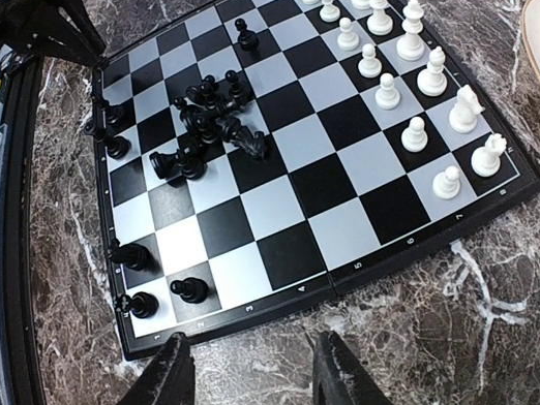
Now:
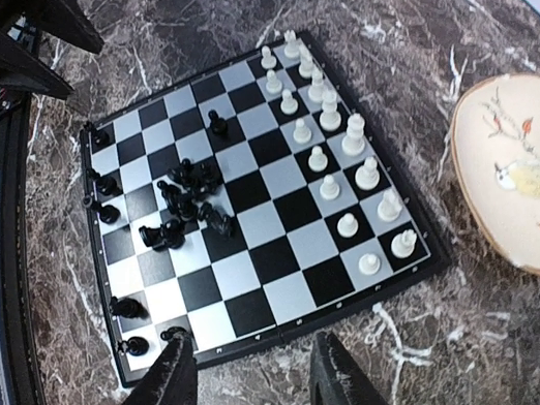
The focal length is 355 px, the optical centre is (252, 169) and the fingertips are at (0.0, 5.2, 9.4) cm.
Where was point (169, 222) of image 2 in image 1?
[188, 146]
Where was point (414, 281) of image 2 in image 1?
[500, 211]
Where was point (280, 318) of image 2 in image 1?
[333, 262]
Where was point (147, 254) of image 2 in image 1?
[160, 189]
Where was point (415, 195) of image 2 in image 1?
[491, 105]
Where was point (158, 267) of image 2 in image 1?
[174, 203]
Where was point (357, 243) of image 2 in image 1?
[427, 160]
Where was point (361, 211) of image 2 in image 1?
[429, 121]
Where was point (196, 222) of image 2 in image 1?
[221, 145]
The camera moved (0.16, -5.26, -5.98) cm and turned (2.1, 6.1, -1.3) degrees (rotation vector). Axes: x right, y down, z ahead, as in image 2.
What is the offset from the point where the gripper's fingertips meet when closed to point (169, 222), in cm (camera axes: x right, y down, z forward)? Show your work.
In image 1: (188, 146)
Lens distortion: small
Corrected for the turn = (188, 146) rotated by (-2.1, -6.1, 1.3) degrees = (149, 157)
Shift in y = 157 - 222 = -65 px
Pixels from centre = 157 - 169 = -12 px
Depth = (focal length · move down - pixels from centre · move ahead) / shift = (355 · (-5.26) - (-12) · (-5.98)) / (-65) = (-1867.3 - 71.76) / (-65) = -1939.06 / (-65) = 29.8 cm
Right of the camera ≈ -7.1 cm
Down from the camera ≈ 4.6 cm
Offset = (right, down, depth) - fingertips = (-7.1, 4.6, 29.8) - (0.0, 5.2, 9.4) = (-7.1, -0.6, 20.4) cm
If I closed now, would that point be between the fingertips? no
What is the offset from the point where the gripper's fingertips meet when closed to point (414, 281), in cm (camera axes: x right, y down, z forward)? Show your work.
In image 1: (500, 211)
Lens distortion: too large to triangulate
Depth by eye ≈ 23.8 cm
Right of the camera ≈ 12.1 cm
Down from the camera ≈ 8.4 cm
Offset = (right, down, depth) - fingertips = (12.1, 8.4, 23.8) - (0.0, 5.2, 9.4) = (12.1, 3.2, 14.4) cm
If I closed now, would that point be between the fingertips? no
